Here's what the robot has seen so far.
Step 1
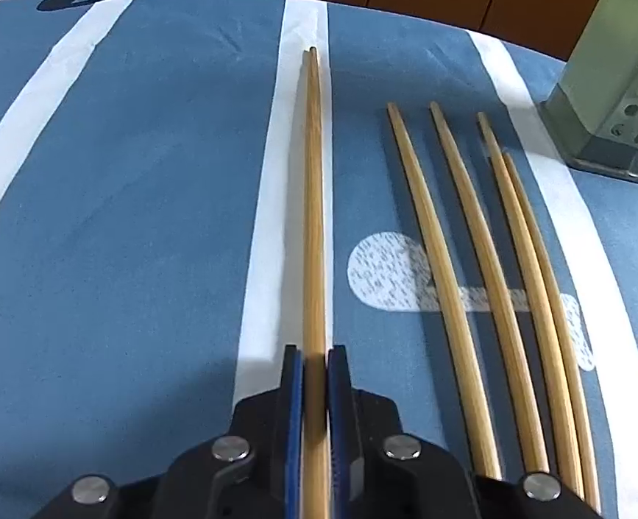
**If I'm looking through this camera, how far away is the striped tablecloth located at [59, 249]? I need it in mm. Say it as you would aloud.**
one hundred forty-three millimetres

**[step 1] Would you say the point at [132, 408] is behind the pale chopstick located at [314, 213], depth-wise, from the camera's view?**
no

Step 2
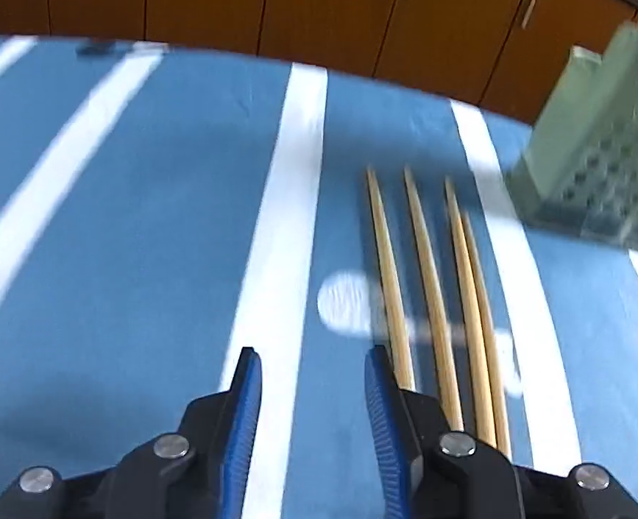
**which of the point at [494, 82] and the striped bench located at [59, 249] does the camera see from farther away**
the point at [494, 82]

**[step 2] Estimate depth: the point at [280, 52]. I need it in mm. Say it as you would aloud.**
one thousand three hundred fifty-five millimetres

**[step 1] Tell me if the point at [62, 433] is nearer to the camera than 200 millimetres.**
yes

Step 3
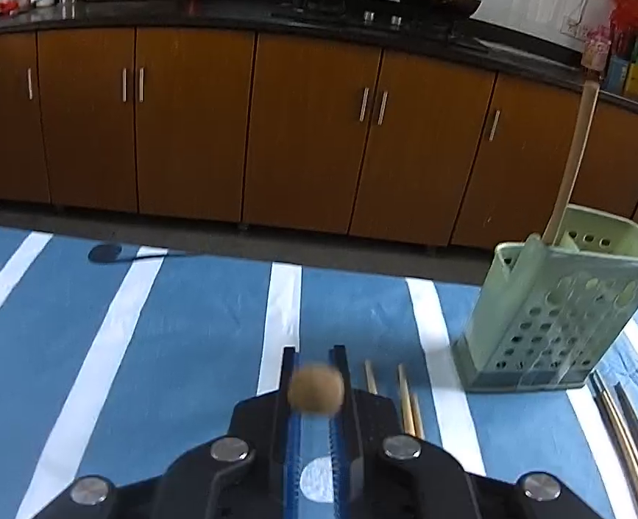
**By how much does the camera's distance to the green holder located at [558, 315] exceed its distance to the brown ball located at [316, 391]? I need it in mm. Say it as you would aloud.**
two hundred five millimetres

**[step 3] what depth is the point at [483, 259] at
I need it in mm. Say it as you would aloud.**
one thousand seven hundred sixty-two millimetres

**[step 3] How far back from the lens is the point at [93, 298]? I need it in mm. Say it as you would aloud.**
three hundred sixty-five millimetres

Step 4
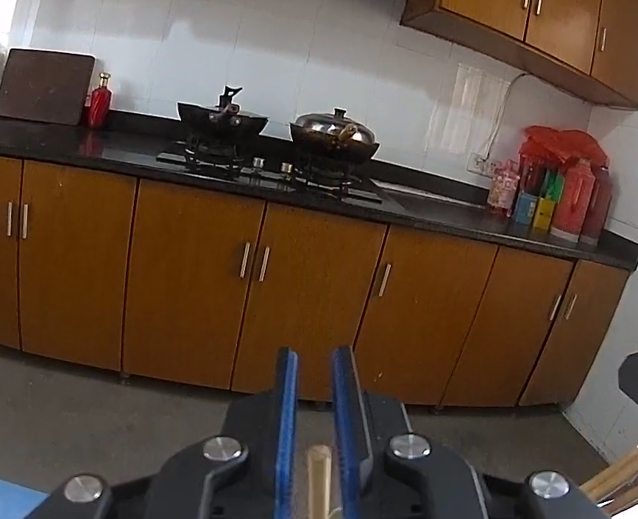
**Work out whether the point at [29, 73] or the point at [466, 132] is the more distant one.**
the point at [466, 132]

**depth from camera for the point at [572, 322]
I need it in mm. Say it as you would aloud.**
one thousand six hundred sixty-eight millimetres

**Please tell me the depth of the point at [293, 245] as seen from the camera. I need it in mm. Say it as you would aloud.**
one thousand three hundred seventy-eight millimetres

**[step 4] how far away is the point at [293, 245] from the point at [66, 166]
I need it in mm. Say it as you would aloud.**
seven hundred forty-one millimetres

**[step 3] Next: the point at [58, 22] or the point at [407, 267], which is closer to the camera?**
the point at [58, 22]

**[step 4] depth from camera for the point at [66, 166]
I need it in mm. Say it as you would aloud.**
one thousand one hundred seventy-five millimetres

